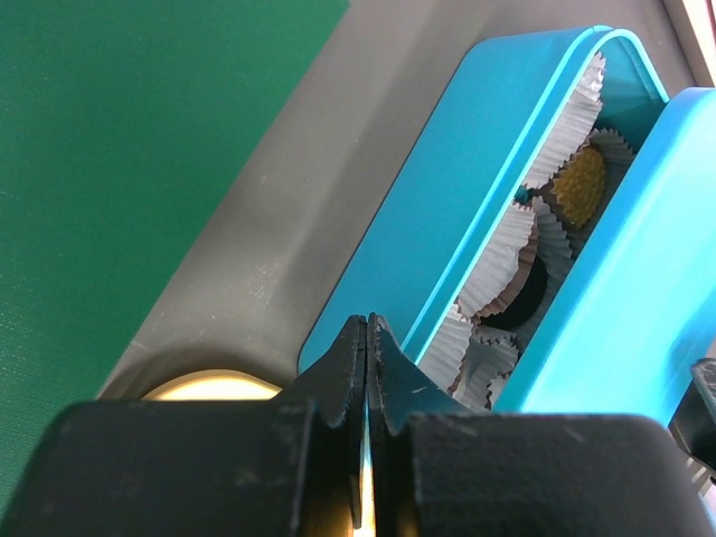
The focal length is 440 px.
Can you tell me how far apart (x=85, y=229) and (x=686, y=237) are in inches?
9.04

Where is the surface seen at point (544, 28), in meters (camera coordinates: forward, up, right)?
(0.203, 0.113, 0.085)

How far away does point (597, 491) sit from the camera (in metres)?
0.030

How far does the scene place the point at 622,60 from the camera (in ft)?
0.534

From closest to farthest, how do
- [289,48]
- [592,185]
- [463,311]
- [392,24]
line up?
1. [289,48]
2. [392,24]
3. [463,311]
4. [592,185]

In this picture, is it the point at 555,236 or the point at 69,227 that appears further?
the point at 555,236

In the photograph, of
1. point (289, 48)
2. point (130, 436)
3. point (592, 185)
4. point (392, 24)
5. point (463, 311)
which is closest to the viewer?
point (130, 436)

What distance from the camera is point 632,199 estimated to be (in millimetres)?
170

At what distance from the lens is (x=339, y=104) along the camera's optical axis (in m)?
0.165

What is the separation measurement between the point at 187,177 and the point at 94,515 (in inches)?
4.43

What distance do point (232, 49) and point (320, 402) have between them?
108 mm

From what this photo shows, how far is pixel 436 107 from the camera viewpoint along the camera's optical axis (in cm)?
18.8

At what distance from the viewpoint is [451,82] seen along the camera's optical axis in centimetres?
18.6

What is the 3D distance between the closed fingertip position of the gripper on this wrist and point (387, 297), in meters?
0.021

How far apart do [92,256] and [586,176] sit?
227mm

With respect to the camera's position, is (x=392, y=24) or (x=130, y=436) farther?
(x=392, y=24)

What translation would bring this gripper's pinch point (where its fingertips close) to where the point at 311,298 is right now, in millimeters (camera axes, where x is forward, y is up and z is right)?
(39, 7, -23)

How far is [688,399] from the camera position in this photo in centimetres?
28.4

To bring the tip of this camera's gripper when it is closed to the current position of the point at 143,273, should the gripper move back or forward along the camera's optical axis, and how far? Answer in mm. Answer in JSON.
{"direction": "back", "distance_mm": 26}

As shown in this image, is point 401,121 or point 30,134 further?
point 401,121

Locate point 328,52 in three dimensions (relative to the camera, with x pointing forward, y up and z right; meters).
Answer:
(0.156, 0.078, -0.013)

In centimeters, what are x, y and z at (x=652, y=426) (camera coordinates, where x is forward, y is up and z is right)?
(3.3, -1.2, 2.2)

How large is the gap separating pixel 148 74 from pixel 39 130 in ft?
0.100

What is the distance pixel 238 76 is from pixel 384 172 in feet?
0.240

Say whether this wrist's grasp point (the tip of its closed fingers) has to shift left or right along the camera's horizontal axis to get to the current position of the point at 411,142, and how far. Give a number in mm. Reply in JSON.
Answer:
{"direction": "right", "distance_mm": 19}

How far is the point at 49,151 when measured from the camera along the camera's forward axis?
0.107 metres

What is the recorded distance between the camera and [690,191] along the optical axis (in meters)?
0.179
